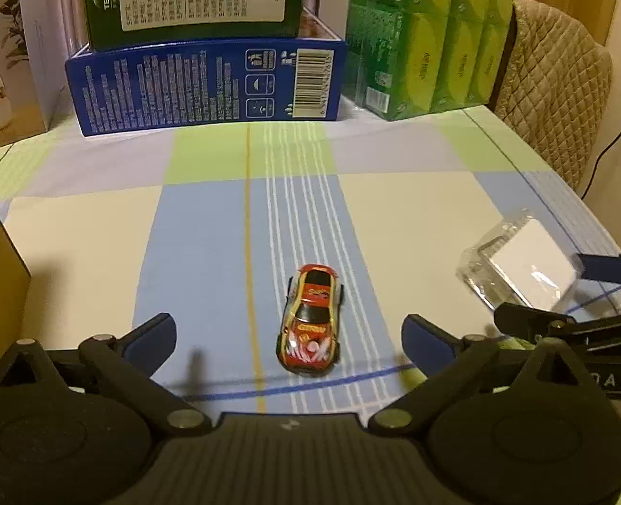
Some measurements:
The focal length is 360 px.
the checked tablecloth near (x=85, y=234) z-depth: 22 centimeters.
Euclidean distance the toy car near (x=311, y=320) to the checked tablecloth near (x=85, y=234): 17 centimeters.
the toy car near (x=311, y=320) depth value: 18 centimeters.
